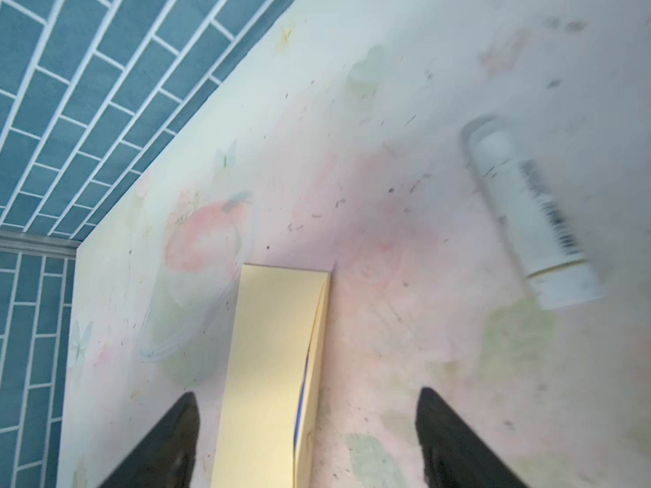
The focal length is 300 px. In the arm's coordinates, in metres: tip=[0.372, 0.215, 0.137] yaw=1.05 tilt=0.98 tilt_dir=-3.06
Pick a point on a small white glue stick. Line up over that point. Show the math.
Small white glue stick: at (534, 214)
Spot straight below the gripper: (431, 368)
Offset right in the picture ≈ 0.065 m
Offset up in the picture ≈ 0.073 m
Picture right, in the arm's axes = (cos(yaw), sin(yaw)) = (cos(1.05), sin(1.05)) = (0.498, 0.867)
Picture up, in the arm's axes = (-sin(yaw), cos(yaw)) = (-0.867, 0.498)
Move = offset right × picture right + offset up × picture up = 0.065 × (0.498, 0.867) + 0.073 × (-0.867, 0.498) = (-0.031, 0.093) m
New position = tip + move = (0.372, 0.215) + (-0.031, 0.093) = (0.341, 0.308) m
Length of the move = √((-0.031)² + 0.093²) = 0.098 m
Lined up already (within 0.02 m)? 0.098 ≥ 0.02, so no
